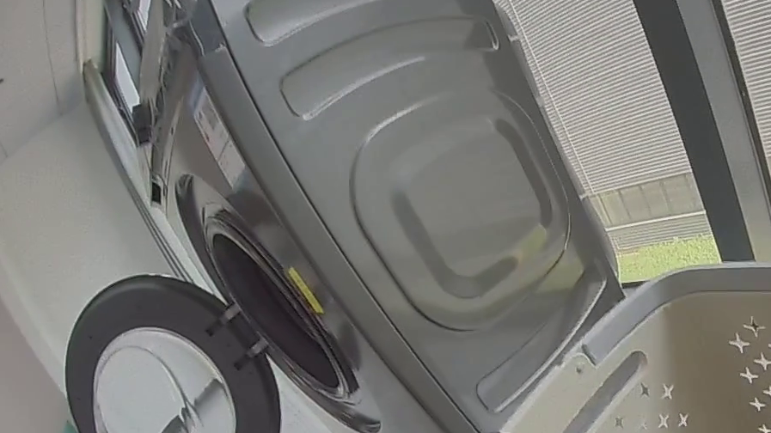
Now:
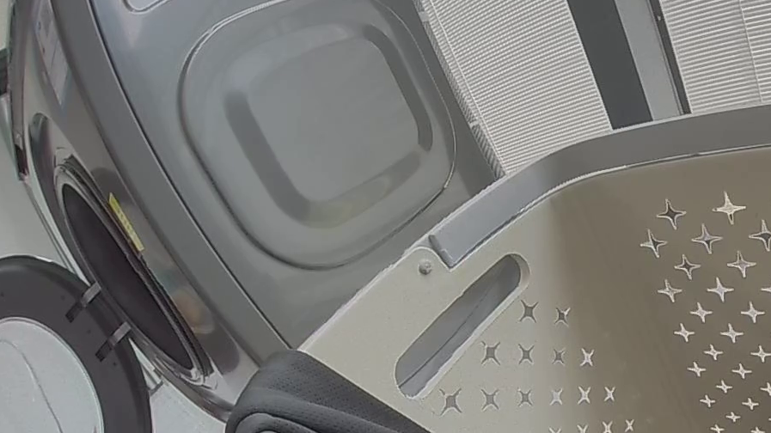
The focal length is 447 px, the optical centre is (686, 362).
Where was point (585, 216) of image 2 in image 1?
[689, 322]
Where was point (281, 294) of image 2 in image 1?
[439, 351]
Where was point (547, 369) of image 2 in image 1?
[655, 431]
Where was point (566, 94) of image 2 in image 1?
[660, 157]
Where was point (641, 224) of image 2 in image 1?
[731, 329]
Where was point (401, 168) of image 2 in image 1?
[528, 244]
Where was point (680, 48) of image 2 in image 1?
[762, 120]
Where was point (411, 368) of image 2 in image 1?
out of view
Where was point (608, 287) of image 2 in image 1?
[702, 370]
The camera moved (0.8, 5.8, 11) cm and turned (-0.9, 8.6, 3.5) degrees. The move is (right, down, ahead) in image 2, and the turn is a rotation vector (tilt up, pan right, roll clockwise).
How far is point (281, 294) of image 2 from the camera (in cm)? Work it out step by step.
Match in image 1: (439, 351)
Lens distortion: too large to triangulate
Depth by eye ≈ 29.4 cm
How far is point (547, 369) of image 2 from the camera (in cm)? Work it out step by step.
Match in image 1: (655, 431)
Lens distortion: small
Without the rotation = (655, 431) rotated by (0.9, -8.6, -3.5) degrees = (591, 429)
Shift in y = 429 - 369 = 60 px
Pixels from centre = 429 - 362 = 67 px
Depth = (focal length * move down - pixels from centre * move ahead) / shift = (447 * 5.8 - 67 * 11) / 60 = (2592.6 - 737) / 60 = 1855.6 / 60 = 30.9 cm
